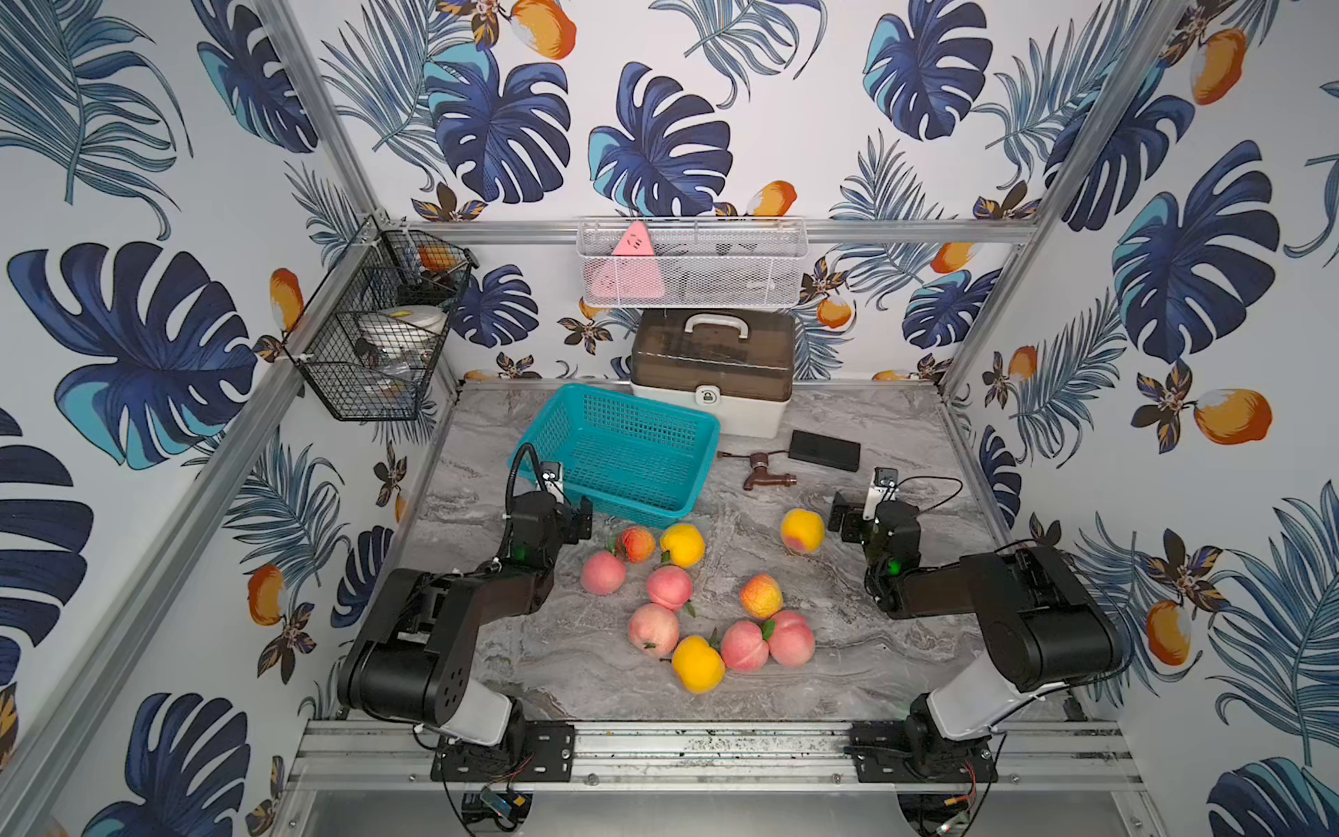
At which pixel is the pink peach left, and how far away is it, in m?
(653, 629), 0.806 m
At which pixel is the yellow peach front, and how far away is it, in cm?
(696, 663), 78.8 cm
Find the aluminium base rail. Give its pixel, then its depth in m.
(336, 752), 0.772 m
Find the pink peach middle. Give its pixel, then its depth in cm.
(669, 587), 85.4 cm
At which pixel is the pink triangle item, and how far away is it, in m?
(632, 271), 0.918 m
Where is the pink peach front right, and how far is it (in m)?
(792, 643), 0.798 m
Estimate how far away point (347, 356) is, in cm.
81.9
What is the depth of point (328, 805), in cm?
72.4
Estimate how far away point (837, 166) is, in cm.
88.6
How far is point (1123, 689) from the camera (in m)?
0.778
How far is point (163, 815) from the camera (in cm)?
55.5
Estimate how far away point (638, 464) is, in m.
1.093
